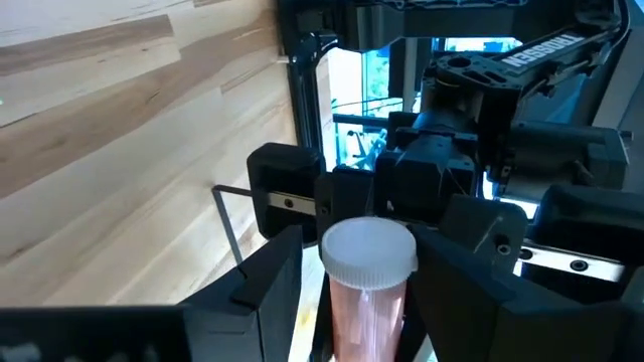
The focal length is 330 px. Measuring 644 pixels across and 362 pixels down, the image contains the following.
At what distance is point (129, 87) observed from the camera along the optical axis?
294mm

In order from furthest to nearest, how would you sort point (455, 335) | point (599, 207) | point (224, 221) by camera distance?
1. point (224, 221)
2. point (599, 207)
3. point (455, 335)

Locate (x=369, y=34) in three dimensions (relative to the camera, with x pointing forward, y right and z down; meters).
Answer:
(0.474, 0.060, -0.213)

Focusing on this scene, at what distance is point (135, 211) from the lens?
12.58 inches

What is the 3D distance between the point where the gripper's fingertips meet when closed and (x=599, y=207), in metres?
0.115

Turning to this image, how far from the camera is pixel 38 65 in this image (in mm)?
228

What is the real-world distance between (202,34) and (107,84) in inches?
5.17

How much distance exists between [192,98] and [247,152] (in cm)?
12.9

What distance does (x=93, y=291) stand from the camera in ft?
0.959

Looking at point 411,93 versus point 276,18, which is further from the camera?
point 411,93

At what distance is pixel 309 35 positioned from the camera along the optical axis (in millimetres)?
525

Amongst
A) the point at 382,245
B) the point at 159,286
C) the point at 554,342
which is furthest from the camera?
the point at 159,286

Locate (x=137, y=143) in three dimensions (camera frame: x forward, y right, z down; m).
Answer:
(0.310, -0.184, -0.036)

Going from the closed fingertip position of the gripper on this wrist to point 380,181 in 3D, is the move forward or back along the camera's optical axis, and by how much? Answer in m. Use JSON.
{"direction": "forward", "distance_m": 0.055}

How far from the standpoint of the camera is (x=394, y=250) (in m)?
0.093

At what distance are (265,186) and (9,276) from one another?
0.201 metres

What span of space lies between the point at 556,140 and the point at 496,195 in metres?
0.055

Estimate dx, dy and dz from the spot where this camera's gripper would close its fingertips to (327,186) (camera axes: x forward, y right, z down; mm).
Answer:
(57, -11, -16)

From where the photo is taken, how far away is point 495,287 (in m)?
0.064

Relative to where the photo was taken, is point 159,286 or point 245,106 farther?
point 245,106

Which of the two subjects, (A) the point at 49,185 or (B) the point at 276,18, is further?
(B) the point at 276,18

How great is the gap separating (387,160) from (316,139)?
0.521 m

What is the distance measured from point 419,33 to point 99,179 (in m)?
0.430

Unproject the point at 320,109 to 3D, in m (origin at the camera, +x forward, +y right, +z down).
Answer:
(0.699, -0.018, -0.154)

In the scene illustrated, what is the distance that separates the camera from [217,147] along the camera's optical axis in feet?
1.376

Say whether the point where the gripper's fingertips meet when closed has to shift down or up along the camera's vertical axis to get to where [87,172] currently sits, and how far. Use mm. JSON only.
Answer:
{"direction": "up", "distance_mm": 26}

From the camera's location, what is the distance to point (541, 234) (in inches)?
6.13
